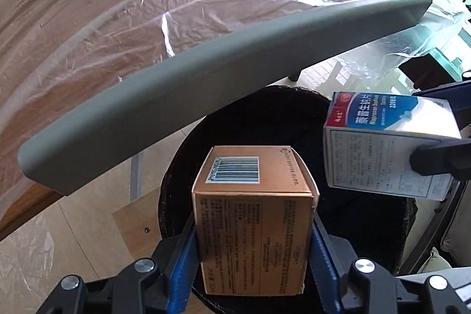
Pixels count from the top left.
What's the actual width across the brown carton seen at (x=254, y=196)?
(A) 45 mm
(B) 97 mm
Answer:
(A)
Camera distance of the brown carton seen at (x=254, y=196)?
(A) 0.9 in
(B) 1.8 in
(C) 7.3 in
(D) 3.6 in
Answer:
(D)
